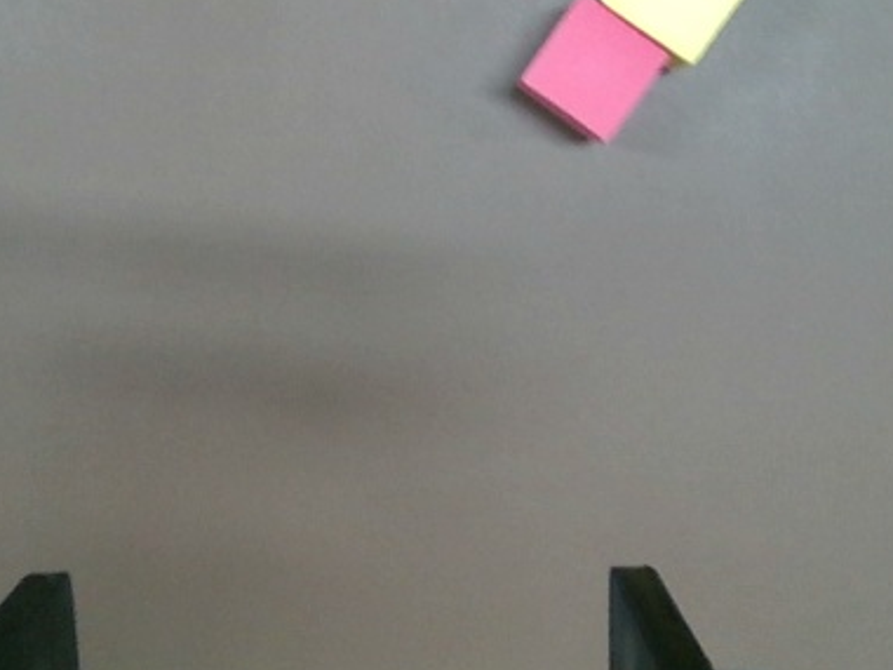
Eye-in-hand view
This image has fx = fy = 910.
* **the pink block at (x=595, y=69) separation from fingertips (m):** 0.40
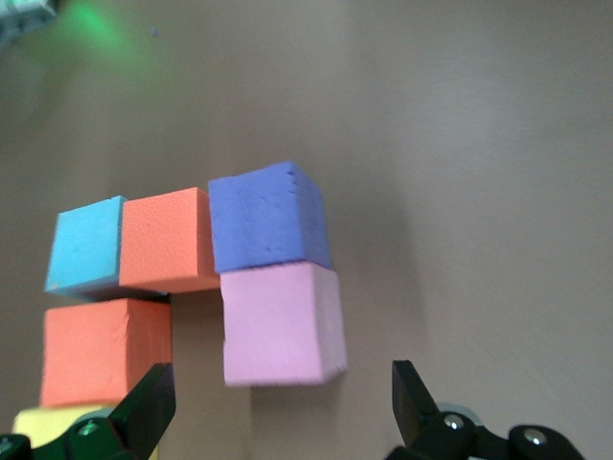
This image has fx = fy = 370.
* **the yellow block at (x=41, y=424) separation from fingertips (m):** 0.18
